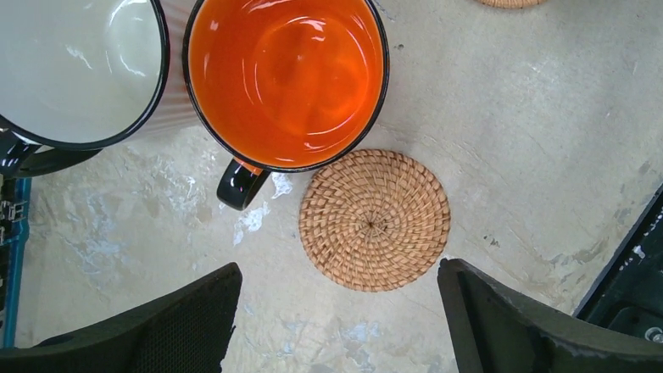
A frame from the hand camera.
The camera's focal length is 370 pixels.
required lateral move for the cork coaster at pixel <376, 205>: right
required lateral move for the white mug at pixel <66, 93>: left
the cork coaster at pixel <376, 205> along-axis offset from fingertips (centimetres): 9.1
